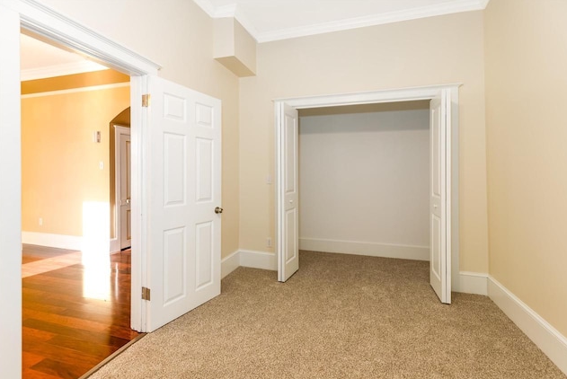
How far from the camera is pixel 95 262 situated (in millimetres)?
4521

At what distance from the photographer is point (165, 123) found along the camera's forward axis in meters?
2.54

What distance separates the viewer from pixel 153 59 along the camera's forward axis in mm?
2547

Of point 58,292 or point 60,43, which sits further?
point 58,292

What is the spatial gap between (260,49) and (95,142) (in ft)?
11.2

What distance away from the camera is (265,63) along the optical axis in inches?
159

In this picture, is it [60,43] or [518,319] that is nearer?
[60,43]

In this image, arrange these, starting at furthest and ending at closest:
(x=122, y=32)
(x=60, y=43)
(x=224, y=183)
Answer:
(x=224, y=183)
(x=122, y=32)
(x=60, y=43)

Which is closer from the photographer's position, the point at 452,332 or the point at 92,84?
the point at 452,332

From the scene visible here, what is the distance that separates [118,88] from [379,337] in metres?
5.45

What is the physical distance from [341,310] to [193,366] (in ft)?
4.76

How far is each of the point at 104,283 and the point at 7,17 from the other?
10.0ft

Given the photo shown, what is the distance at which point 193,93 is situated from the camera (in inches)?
112

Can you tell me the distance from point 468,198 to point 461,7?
2.14 meters

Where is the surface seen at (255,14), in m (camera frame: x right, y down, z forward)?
(-0.34, -2.13, 3.53)

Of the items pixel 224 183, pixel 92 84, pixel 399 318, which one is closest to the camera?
pixel 399 318

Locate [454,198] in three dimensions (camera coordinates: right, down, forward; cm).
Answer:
(194, 11, 327)

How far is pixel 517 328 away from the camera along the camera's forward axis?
244 centimetres

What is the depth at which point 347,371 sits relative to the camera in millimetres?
1919

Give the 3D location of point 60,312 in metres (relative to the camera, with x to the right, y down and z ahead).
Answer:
(-2.16, 1.19, 2.80)

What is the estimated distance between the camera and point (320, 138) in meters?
5.17

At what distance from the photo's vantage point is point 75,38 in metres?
1.86

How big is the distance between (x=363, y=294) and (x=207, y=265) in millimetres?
1743
